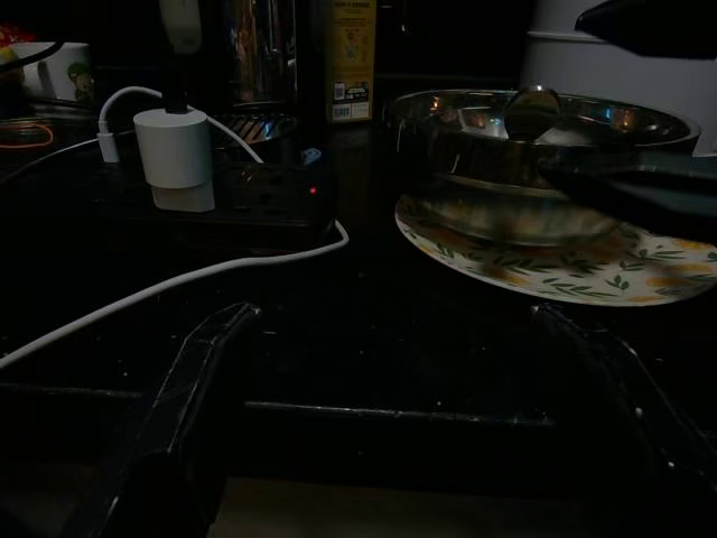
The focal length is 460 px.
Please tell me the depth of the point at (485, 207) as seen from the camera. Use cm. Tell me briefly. About 24.3 centimetres from the camera.
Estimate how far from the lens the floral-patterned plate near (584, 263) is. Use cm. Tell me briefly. About 24.3 centimetres from the camera.
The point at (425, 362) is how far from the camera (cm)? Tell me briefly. Looks like 17.7 centimetres.
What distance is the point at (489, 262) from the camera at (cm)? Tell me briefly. It's 23.9 centimetres away.
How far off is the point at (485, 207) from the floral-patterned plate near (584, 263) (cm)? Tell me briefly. 6.1 centimetres
